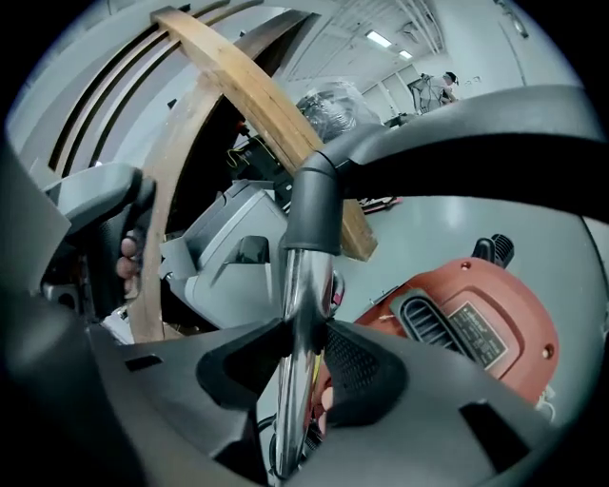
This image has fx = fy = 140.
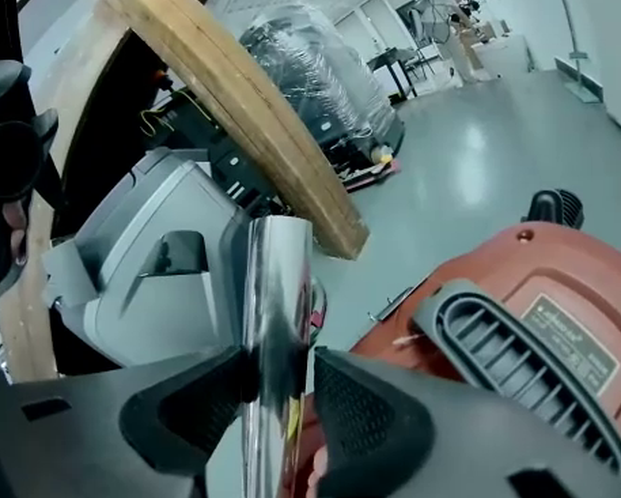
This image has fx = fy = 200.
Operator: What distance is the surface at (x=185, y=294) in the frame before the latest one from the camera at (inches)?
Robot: 16.2
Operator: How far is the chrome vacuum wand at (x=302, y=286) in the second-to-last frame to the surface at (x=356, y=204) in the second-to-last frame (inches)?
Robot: 27.3
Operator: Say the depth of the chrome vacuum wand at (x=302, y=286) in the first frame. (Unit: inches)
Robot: 3.8
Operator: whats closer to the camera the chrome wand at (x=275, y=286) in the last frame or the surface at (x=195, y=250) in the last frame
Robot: chrome wand at (x=275, y=286) in the last frame
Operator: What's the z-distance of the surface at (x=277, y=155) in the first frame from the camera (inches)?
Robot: 23.8
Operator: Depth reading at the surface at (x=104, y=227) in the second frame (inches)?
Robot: 11.1
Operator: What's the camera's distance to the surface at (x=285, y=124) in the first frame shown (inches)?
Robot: 18.5
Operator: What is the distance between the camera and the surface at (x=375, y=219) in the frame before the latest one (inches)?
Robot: 40.3
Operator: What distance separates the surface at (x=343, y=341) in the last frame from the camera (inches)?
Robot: 23.8
